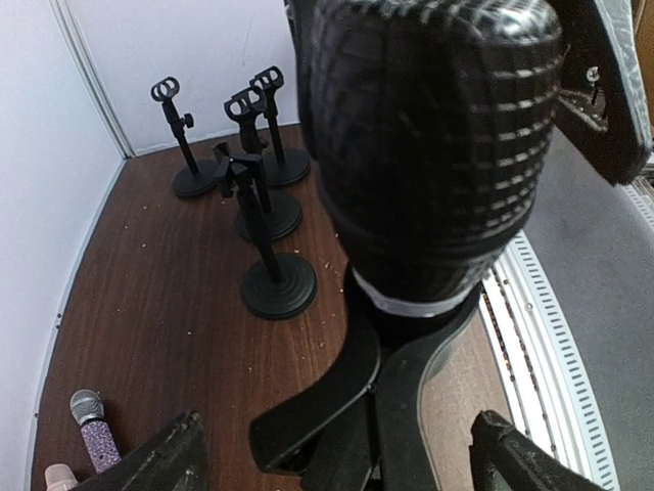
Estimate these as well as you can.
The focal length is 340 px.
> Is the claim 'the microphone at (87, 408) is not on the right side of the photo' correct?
Yes
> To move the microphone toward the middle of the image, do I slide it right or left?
Right
